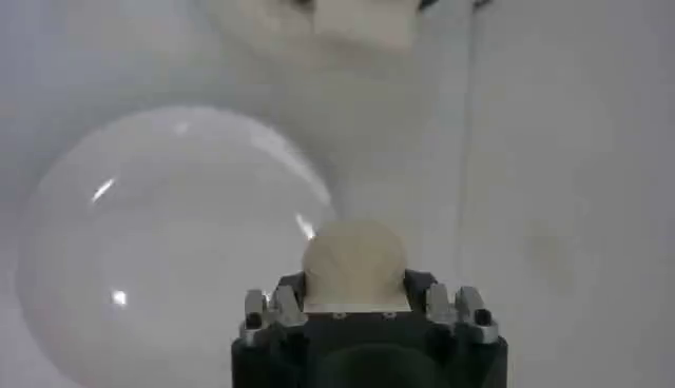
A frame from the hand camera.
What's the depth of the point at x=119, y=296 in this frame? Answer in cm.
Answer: 34.1 cm
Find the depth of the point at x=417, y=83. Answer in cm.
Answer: 48.7 cm
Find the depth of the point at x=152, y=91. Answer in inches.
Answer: 14.0 in
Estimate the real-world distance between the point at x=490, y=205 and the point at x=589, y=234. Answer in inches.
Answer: 5.3 in
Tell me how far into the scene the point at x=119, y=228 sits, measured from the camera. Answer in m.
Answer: 0.339 m
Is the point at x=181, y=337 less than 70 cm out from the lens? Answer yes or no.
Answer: yes
